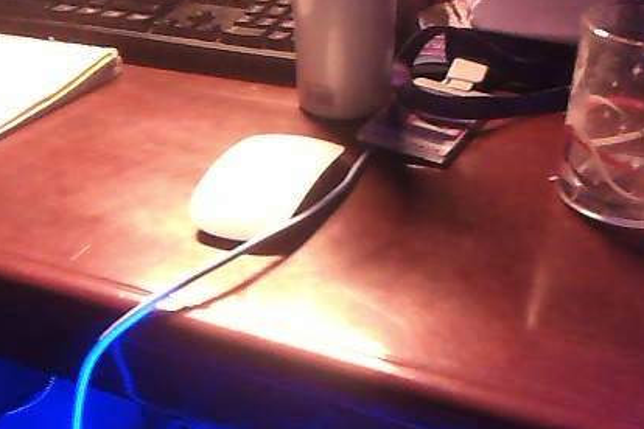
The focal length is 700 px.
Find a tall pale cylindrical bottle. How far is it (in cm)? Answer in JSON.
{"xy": [346, 11], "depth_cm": 42.9}
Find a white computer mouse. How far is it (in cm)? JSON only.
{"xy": [269, 188], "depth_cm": 37.0}
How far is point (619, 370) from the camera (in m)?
0.277
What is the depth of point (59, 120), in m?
0.477
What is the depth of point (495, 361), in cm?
28.4
